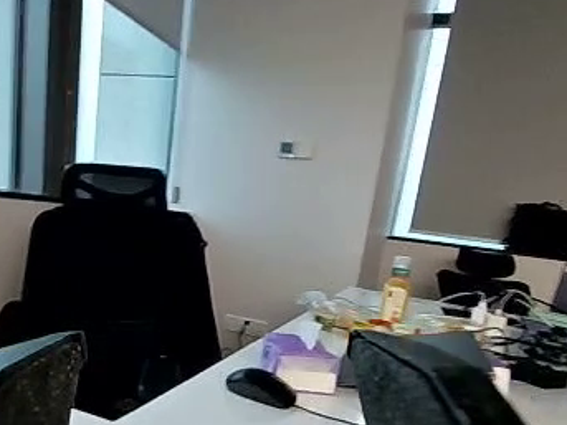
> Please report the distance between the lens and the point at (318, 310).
121.5 cm.
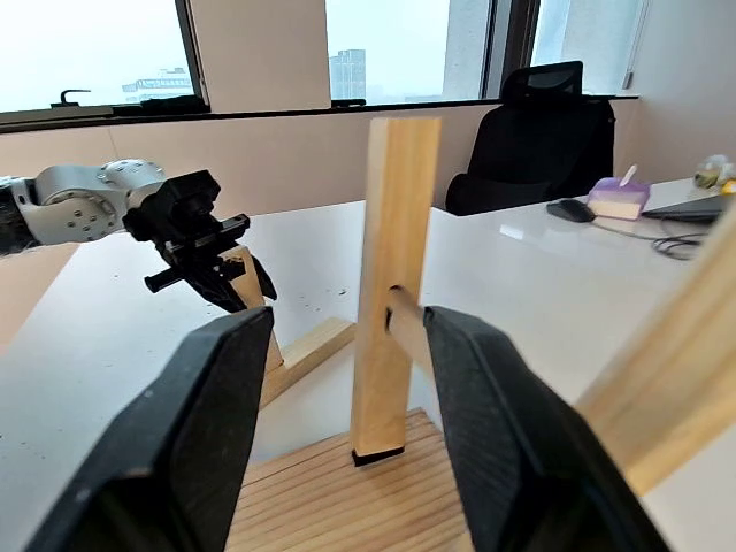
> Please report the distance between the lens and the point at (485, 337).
7.8 cm.
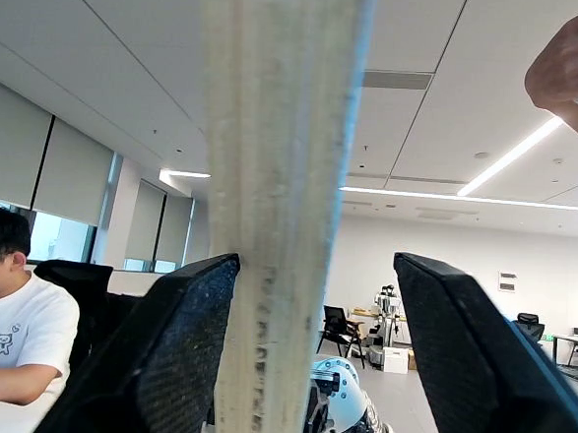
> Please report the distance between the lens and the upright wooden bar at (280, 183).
9.3 cm.
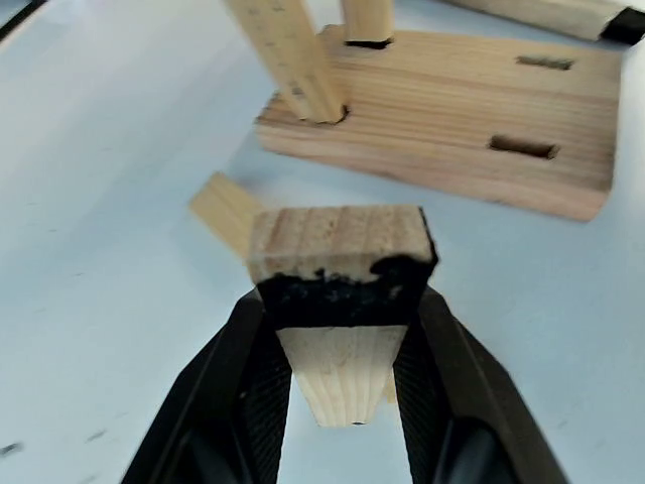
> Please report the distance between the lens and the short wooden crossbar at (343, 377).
9.0 cm.
